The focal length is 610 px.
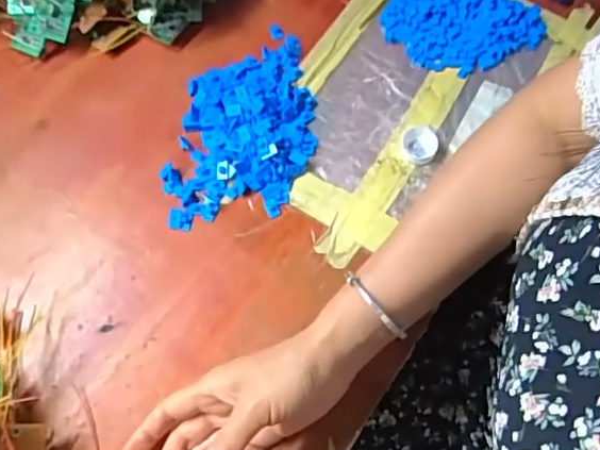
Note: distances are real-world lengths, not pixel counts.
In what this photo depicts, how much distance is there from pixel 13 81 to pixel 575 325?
0.521m

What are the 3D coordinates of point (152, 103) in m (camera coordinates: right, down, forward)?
(-0.129, -0.107, 0.556)

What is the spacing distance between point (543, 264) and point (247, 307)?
0.232m

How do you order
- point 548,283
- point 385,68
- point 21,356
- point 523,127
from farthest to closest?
point 385,68, point 21,356, point 523,127, point 548,283

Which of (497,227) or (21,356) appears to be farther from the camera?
(21,356)

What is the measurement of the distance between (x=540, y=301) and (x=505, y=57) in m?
0.343

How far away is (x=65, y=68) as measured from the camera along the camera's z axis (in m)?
0.577

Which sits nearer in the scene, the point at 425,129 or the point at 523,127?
the point at 523,127

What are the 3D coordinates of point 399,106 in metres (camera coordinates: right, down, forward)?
(0.091, -0.107, 0.553)

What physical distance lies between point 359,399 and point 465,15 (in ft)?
1.268

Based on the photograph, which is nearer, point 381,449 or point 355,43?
point 381,449

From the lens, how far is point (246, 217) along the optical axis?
1.661 feet

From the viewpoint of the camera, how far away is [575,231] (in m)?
0.307

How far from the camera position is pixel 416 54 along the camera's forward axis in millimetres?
577

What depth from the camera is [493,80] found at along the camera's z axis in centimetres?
56.9

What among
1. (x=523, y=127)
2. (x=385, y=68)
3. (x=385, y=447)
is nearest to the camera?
(x=523, y=127)

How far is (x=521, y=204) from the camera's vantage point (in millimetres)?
401

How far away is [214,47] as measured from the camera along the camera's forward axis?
1.902 feet

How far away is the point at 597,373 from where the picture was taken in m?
0.279

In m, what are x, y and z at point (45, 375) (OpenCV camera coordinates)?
(-0.188, 0.112, 0.461)

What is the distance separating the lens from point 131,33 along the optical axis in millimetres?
582

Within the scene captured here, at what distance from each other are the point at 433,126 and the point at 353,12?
0.486 feet

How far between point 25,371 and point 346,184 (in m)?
0.288
